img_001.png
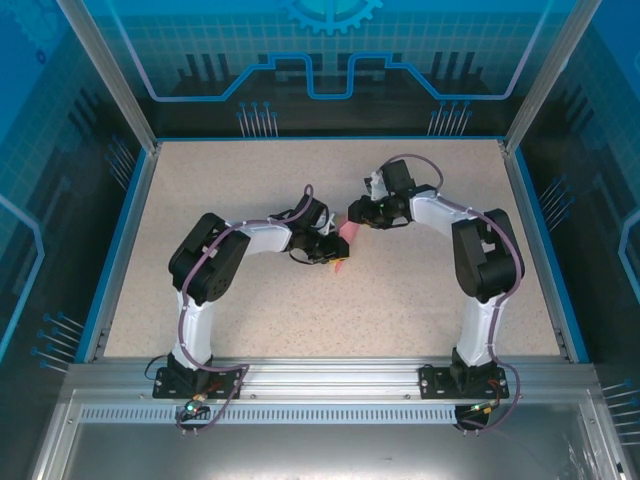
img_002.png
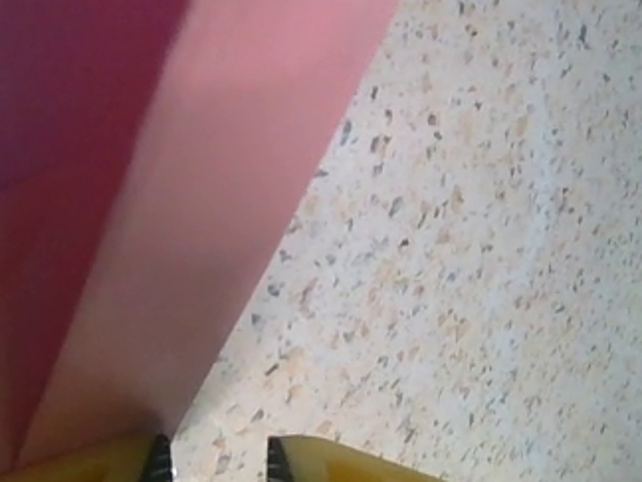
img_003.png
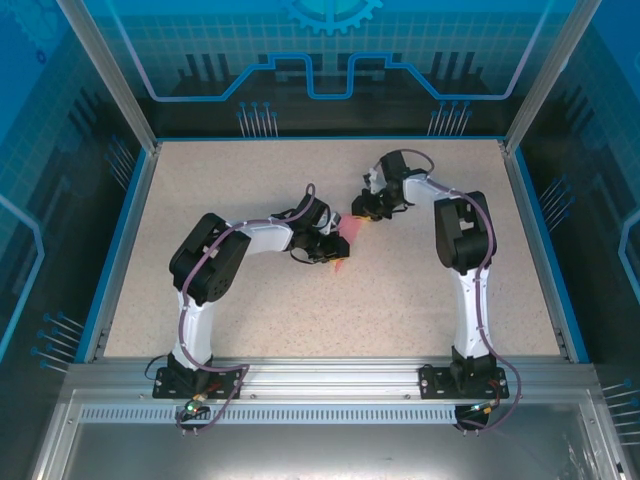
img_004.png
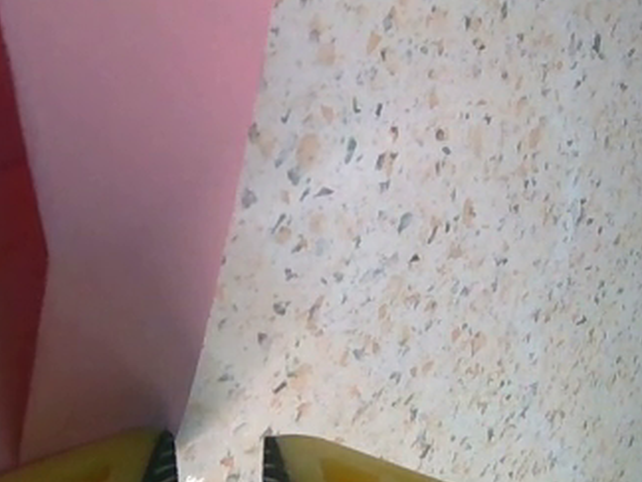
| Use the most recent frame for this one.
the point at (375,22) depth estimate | 106 millimetres |
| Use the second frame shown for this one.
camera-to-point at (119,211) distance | 67 millimetres |
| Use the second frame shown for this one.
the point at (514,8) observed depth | 138 millimetres |
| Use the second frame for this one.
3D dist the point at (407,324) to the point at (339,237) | 31 millimetres |
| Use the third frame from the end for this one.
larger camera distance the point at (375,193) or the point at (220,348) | the point at (375,193) |
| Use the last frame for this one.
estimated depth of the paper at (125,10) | 70 millimetres |
